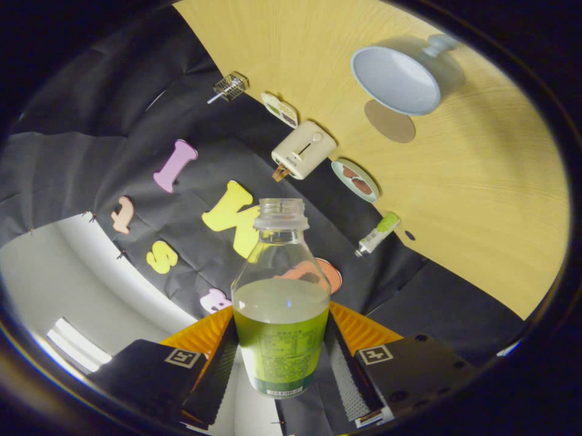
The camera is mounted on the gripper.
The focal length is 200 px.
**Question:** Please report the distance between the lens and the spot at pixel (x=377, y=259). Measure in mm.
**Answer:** The camera is 902 mm from the spot at pixel (x=377, y=259).

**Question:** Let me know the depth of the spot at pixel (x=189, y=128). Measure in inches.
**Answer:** It's about 29.7 in away.

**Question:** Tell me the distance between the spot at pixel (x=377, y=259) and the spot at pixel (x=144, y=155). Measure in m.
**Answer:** Looks like 1.400 m.

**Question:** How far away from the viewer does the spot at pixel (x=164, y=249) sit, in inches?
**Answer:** Its depth is about 36.1 in.

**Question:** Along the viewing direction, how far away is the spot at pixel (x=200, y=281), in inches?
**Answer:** It's about 38.2 in away.

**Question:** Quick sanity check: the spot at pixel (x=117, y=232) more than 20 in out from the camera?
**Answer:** Yes.

